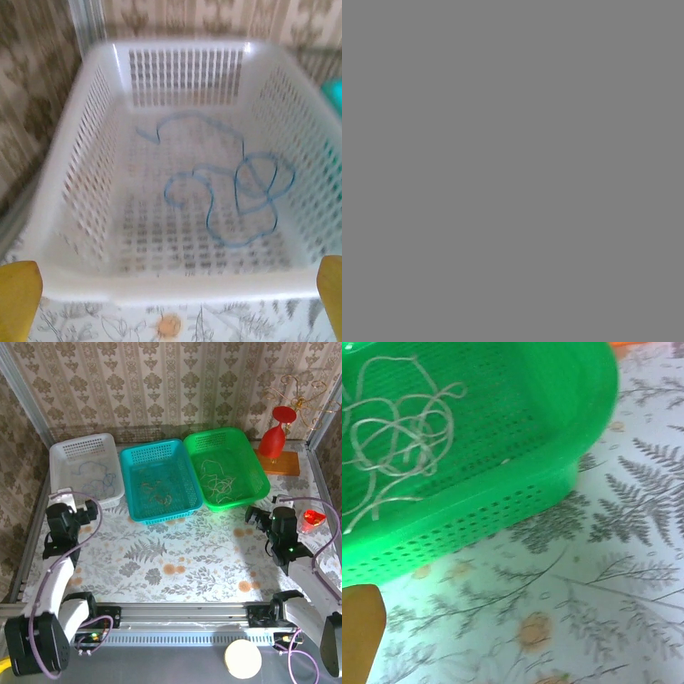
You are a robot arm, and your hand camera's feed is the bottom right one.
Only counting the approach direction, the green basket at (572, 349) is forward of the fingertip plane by 147 mm.
